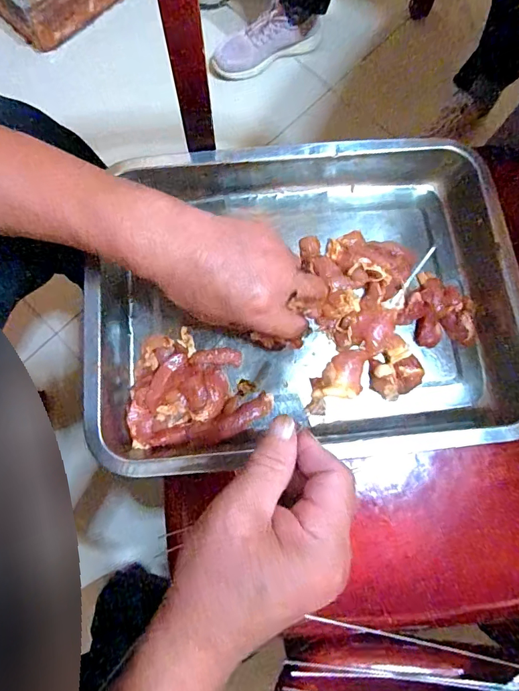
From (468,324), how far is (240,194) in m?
0.233

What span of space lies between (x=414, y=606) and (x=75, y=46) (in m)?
1.205

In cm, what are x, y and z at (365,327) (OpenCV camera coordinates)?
(6.1, -1.1, 24.0)

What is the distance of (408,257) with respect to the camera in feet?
1.230

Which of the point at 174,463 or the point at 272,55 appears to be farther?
the point at 272,55

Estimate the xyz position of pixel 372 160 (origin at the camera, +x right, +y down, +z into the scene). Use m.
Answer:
(0.102, -0.170, 0.367)

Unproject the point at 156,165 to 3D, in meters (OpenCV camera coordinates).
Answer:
(-0.090, -0.158, 0.347)

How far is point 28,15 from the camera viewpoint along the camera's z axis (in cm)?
82.9

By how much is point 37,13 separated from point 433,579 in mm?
1189

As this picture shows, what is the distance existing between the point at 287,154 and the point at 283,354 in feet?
0.582

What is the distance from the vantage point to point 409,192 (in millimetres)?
394

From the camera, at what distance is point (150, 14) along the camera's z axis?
3.072ft

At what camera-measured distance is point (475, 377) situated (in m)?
0.364

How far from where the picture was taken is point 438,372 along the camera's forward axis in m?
0.361

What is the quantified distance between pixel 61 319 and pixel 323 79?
825mm

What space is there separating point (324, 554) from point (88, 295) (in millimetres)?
251

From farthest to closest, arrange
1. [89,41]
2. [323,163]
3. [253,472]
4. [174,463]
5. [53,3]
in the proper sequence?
[89,41] → [53,3] → [323,163] → [174,463] → [253,472]

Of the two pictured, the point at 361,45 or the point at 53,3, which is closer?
the point at 53,3

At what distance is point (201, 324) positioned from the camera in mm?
358

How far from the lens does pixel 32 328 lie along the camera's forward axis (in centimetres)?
77.7

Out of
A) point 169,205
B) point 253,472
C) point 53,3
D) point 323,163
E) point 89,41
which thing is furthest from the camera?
point 89,41

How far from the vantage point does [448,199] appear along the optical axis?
37.8cm
